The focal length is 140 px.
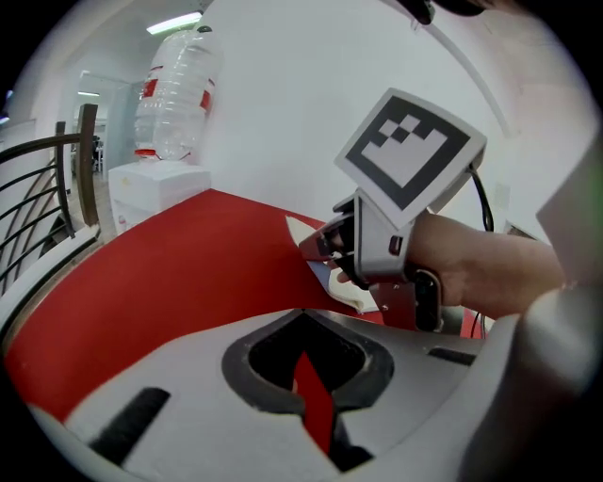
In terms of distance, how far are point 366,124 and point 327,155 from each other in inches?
20.00

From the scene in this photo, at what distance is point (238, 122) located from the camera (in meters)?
0.437

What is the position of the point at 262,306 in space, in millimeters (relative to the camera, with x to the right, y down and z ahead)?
(-60, 100, 198)

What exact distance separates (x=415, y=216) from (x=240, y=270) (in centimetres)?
25.5

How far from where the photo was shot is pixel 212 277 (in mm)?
205

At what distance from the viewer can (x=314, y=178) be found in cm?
56.6

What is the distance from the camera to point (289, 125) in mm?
461

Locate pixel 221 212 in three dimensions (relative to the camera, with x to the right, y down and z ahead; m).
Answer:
(-0.247, -0.086, 0.400)

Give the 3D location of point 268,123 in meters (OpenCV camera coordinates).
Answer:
(-0.131, -0.451, 0.451)

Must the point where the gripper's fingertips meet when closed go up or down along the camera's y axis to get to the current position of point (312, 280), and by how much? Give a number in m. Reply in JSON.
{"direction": "down", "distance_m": 0.029}

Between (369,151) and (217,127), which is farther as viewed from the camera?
(217,127)

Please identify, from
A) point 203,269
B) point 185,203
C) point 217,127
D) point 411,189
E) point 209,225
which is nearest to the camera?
point 411,189

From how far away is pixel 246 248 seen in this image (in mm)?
301

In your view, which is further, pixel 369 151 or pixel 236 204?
pixel 236 204

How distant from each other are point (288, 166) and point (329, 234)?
503 mm

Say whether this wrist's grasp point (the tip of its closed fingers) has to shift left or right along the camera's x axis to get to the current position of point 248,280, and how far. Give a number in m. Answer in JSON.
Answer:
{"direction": "left", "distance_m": 0.100}

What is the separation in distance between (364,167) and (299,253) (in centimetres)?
28.1

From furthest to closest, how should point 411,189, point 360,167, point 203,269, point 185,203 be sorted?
point 185,203 → point 203,269 → point 360,167 → point 411,189

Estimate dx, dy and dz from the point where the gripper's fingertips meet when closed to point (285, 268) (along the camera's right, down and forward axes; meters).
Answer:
(-0.041, 0.006, 0.179)

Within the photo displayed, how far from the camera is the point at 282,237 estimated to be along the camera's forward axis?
1.296 ft

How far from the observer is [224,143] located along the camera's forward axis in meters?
0.468

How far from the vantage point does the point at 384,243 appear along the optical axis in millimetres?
90

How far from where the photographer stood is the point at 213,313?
158mm

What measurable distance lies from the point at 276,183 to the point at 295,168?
0.099 m

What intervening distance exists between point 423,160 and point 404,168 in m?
0.013

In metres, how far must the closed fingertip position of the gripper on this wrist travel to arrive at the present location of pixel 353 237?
0.070

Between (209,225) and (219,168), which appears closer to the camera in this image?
(209,225)
